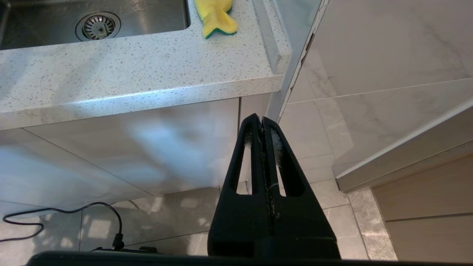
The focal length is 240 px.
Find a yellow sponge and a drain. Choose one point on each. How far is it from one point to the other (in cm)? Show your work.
Yellow sponge: at (211, 11), depth ≈ 34.1 cm
Drain: at (97, 27), depth ≈ 61.7 cm
Gap in the image plane ≈ 34.7 cm
Depth gap = 61.7 - 34.1 = 27.6 cm
Total distance = sqrt(gap in the image plane^2 + depth gap^2) = sqrt(34.7^2 + 27.6^2) = 44.3 cm
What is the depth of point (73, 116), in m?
0.326
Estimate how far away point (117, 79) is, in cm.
31.7
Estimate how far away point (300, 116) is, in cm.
44.5
